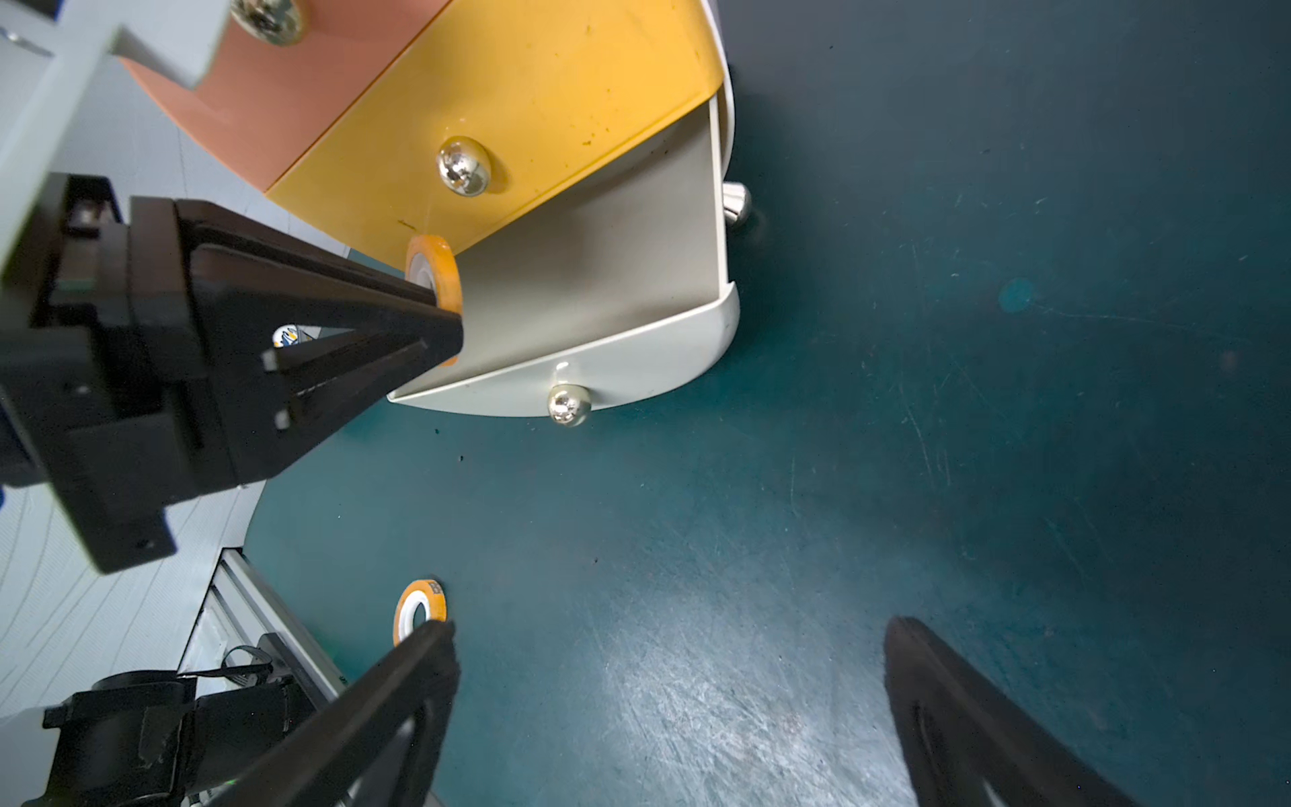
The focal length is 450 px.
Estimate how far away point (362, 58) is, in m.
0.172
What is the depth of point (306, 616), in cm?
43.3
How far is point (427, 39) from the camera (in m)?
0.168
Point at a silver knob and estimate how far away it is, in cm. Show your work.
Position in the image: (464, 158)
Endpoints: (438, 167), (491, 167)
Apparent span = 491 - 438 = 53 px
Real span ≈ 2.2 cm
Depth = focal length · real span / apparent span = 450 · 2.2 / 53 = 18.7 cm
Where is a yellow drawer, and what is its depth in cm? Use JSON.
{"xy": [558, 82], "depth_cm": 18.3}
